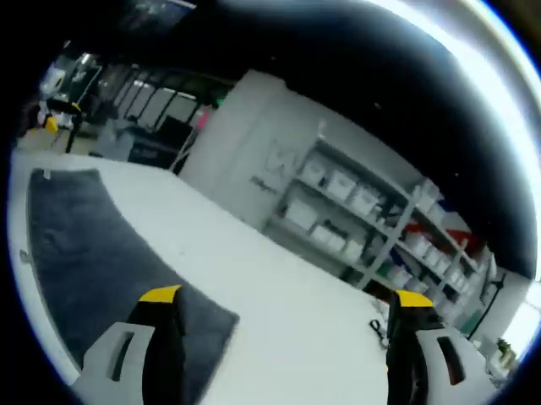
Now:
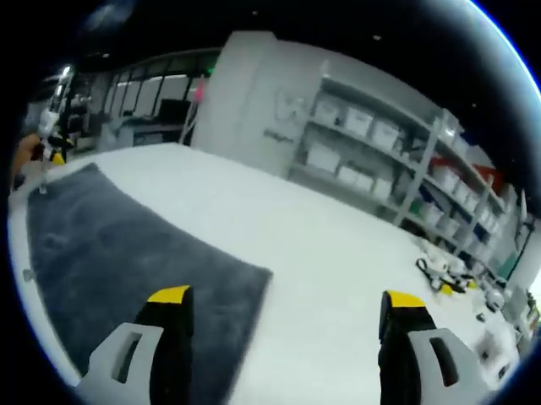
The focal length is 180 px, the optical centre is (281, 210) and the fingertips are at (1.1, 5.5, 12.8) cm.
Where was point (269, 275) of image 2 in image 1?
[237, 318]
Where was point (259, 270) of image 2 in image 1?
[228, 313]
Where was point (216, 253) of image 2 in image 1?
[193, 291]
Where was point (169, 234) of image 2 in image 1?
[155, 263]
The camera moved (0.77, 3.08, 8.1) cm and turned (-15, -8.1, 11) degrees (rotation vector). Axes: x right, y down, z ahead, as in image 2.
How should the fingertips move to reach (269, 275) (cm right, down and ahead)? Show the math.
Same point in image 1: (237, 318)
Lens distortion: too large to triangulate
Depth ≈ 29.0 cm
Right of the camera ≈ -2.0 cm
Down from the camera ≈ 10.9 cm
From the fingertips = (right, down, depth) - fingertips = (-2.0, 10.9, 29.0) - (1.1, 5.5, 12.8) = (-3.1, 5.4, 16.2) cm
Would the fingertips close on that exact spot? no
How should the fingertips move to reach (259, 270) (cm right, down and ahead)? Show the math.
Same point in image 1: (228, 313)
Lens distortion: too large to triangulate
Depth ≈ 29.4 cm
Right of the camera ≈ -3.8 cm
Down from the camera ≈ 10.3 cm
From the fingertips = (right, down, depth) - fingertips = (-3.8, 10.3, 29.4) - (1.1, 5.5, 12.8) = (-4.9, 4.8, 16.6) cm
Would the fingertips close on that exact spot? no
